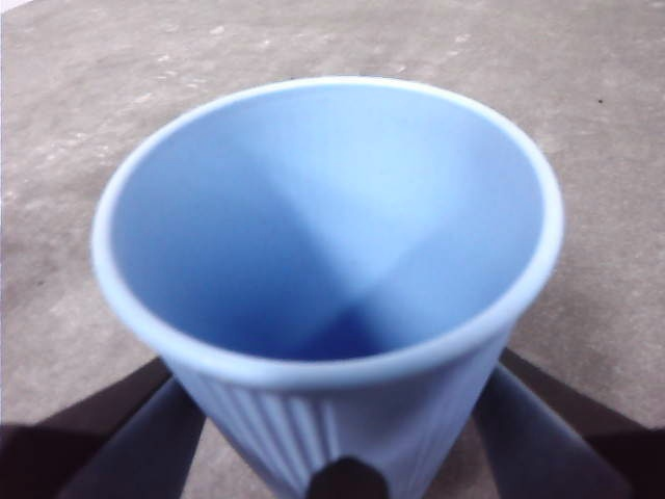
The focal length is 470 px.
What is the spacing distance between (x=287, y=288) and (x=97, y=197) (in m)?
0.219

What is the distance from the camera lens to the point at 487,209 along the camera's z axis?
9.3cm

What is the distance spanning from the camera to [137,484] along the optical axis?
0.288 ft

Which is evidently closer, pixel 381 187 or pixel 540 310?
pixel 381 187

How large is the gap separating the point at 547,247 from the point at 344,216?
0.211 feet

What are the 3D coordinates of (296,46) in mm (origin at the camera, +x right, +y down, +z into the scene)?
(-40, -184, 429)

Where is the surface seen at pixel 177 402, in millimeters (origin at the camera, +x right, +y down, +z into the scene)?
(-35, 33, 102)

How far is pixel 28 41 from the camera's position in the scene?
0.576m

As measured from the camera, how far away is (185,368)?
0.061 meters

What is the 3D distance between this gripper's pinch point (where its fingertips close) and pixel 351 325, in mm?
13

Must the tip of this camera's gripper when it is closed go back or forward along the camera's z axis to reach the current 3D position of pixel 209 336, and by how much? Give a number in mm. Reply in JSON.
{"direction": "back", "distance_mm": 23}

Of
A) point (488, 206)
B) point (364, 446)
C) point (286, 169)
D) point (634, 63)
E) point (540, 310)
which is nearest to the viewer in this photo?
point (364, 446)

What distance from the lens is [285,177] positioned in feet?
0.380

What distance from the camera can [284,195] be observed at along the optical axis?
0.118m

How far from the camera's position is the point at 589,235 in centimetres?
21.3

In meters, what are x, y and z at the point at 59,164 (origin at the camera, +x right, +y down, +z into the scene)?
(-0.201, -0.060, 0.337)

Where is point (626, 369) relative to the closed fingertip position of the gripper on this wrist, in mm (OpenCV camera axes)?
(101, 17, 33)

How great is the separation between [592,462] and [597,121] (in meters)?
0.251

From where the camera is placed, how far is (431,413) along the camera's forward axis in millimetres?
69

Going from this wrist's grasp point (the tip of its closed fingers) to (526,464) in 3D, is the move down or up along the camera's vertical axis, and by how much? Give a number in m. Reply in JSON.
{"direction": "down", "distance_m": 0.018}

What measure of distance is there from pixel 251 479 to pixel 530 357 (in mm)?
109

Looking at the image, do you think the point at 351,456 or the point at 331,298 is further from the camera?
the point at 331,298

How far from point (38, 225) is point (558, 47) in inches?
14.72

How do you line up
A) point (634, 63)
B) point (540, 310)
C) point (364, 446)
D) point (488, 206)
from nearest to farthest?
point (364, 446) < point (488, 206) < point (540, 310) < point (634, 63)

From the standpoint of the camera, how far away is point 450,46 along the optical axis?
0.379 m

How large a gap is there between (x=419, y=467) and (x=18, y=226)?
0.297m

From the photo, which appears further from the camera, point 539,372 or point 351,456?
point 539,372
